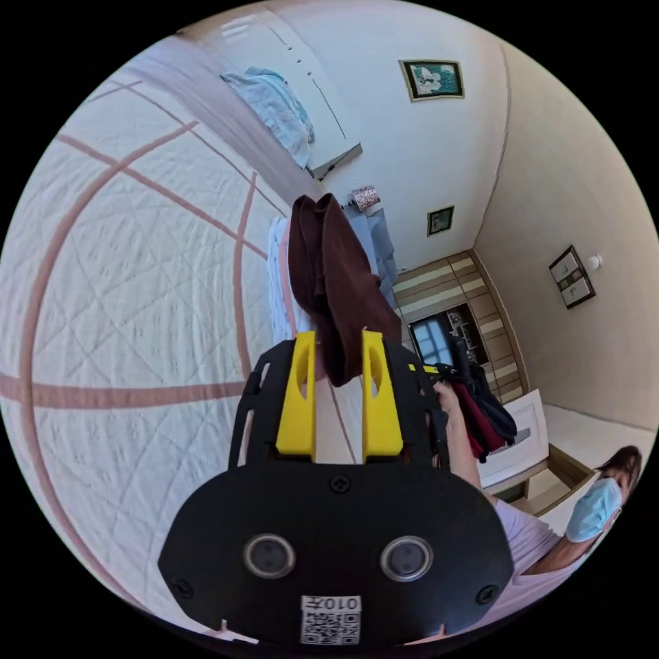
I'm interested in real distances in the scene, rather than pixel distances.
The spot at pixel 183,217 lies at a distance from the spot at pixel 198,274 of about 0.08 meters.
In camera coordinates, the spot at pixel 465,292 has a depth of 3.47 meters.
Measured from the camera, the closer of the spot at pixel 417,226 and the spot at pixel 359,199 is the spot at pixel 359,199.
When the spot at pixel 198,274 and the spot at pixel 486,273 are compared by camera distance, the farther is the spot at pixel 486,273.
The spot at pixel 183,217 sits 0.16 meters from the camera.
